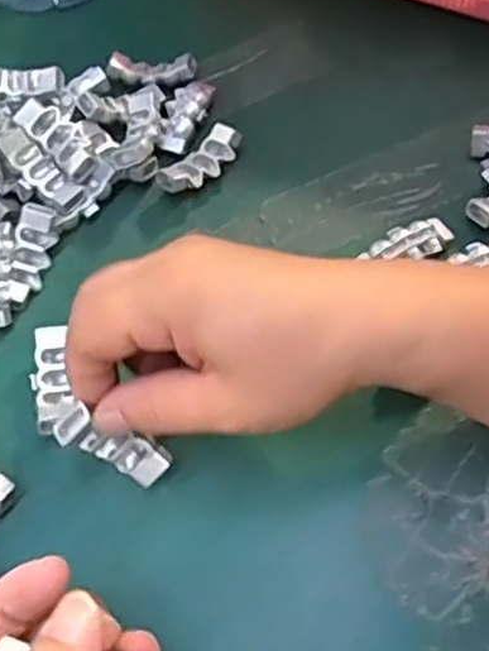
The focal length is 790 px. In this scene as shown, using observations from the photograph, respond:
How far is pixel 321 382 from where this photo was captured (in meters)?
0.263

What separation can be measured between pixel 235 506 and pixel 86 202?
164 mm

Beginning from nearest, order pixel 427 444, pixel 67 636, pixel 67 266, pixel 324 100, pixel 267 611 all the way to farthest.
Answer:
1. pixel 67 636
2. pixel 267 611
3. pixel 427 444
4. pixel 67 266
5. pixel 324 100

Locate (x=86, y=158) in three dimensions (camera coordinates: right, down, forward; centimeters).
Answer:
(-7.7, -8.1, 38.1)

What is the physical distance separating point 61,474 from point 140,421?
0.065m

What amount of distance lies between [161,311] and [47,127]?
177mm

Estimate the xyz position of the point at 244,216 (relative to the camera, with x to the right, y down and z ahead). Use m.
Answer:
(0.000, -0.054, 0.386)

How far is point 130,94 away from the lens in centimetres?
41.9

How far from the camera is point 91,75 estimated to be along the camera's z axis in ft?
1.318

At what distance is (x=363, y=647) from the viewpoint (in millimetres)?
294

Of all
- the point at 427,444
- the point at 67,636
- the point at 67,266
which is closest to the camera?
the point at 67,636

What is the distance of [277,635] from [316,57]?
29.8 centimetres

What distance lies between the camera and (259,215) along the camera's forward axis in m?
0.385

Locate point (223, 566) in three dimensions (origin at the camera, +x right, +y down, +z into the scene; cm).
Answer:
(-0.8, 8.9, 30.6)

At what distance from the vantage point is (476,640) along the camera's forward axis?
0.295m

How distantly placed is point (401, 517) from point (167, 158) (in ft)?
0.685

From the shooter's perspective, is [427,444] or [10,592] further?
[427,444]

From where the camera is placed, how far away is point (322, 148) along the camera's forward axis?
1.316ft

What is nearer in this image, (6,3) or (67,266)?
(67,266)

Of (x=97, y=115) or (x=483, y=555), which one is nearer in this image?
(x=483, y=555)

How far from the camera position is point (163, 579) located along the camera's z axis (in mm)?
306

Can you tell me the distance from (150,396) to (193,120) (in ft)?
0.586

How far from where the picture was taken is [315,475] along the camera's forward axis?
32.2 centimetres
